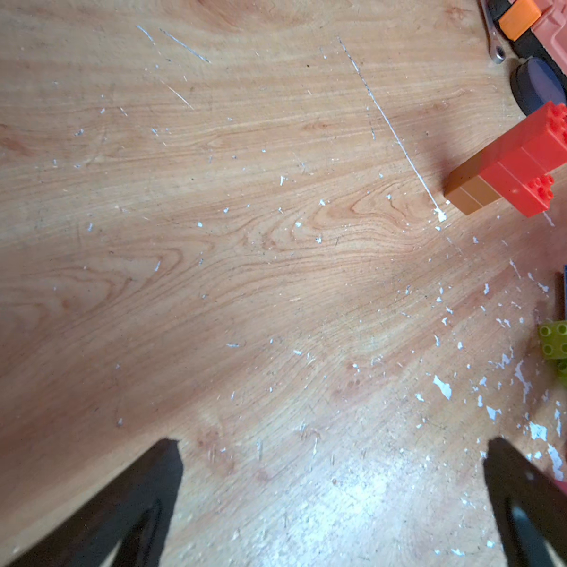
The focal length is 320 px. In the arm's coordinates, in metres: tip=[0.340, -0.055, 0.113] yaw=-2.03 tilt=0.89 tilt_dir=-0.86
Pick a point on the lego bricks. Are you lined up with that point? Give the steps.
Lego bricks: pixel (563, 339)
Spot straight below the gripper: (256, 424)
Error right in the image ≈ 0.272 m
Error up in the image ≈ 0.057 m
Image right, in the arm's axes = (cos(yaw), sin(yaw)) = (cos(-2.03), sin(-2.03)) = (-0.443, -0.896)
Image up, in the arm's axes = (-sin(yaw), cos(yaw)) = (0.896, -0.443)
Move = error right × image right + error up × image up = 0.272 × (-0.443, -0.896) + 0.057 × (0.896, -0.443) = (-0.069, -0.269) m
Goal = tip + move = (0.340, -0.055) + (-0.069, -0.269) = (0.271, -0.324) m
Length of the move = √((-0.069)² + (-0.269)²) = 0.278 m
Lined up (within 0.02 m)? 0.278 ≥ 0.02, so no
